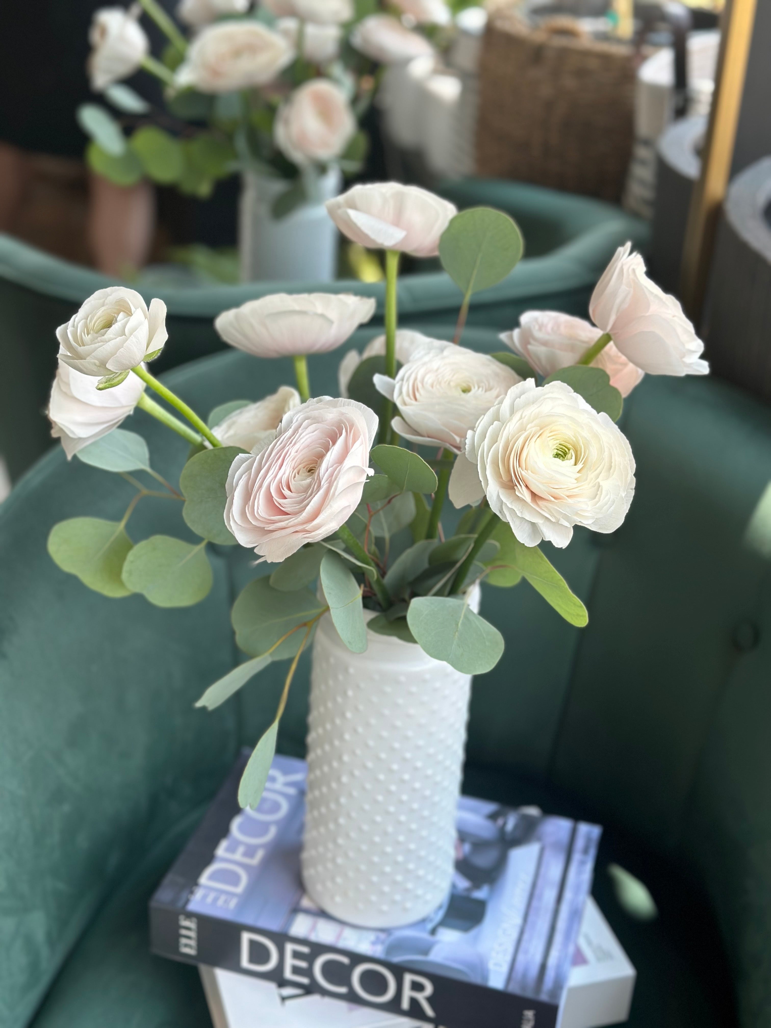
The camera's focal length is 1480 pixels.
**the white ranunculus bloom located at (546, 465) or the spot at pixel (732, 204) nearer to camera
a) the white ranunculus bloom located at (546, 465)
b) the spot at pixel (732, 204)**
a

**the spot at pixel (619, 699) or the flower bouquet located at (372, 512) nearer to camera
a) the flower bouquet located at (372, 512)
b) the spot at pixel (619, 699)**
a

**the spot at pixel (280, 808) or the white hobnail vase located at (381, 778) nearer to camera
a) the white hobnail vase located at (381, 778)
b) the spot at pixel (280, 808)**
a

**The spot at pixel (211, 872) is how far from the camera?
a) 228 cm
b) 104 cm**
b

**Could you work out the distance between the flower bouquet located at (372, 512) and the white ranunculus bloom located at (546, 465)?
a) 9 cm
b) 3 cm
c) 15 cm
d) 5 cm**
c

